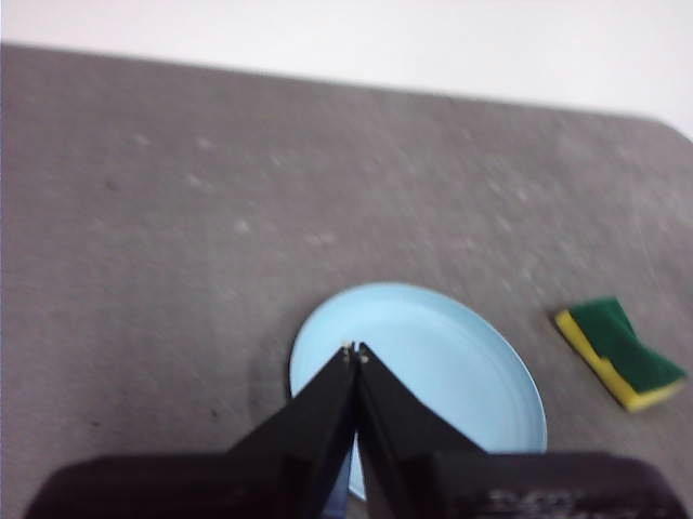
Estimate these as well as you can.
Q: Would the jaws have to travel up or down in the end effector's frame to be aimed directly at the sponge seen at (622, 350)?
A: down
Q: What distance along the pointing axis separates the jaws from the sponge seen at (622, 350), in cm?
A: 27
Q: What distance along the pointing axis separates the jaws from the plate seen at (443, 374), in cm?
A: 24
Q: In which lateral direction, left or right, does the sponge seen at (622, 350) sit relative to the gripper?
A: right
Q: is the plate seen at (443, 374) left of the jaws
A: no
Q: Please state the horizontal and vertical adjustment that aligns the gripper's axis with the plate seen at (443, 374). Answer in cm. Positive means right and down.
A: (7, 16)
